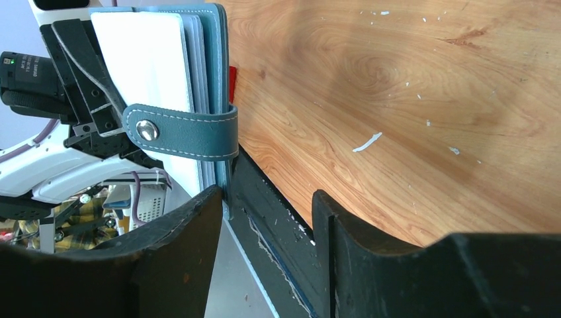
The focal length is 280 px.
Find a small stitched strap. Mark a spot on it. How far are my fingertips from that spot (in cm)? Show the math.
Where the fingertips would meet: pixel (266, 191), depth ≈ 14.9 cm
Small stitched strap: pixel (197, 136), depth ≈ 13.6 cm
Ahead = object depth - fingertip depth = 13.6 - 14.9 = -1.3 cm
Right of the fingertips ≈ -3.2 cm
Down from the fingertips ≈ -2.8 cm
Distance = √(ahead² + right² + down²) = √((-1.3)² + (-3.2)² + (-2.8)²) = 4.4 cm
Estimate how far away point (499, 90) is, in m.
0.162
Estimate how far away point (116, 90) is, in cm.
21.1
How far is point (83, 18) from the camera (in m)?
0.257
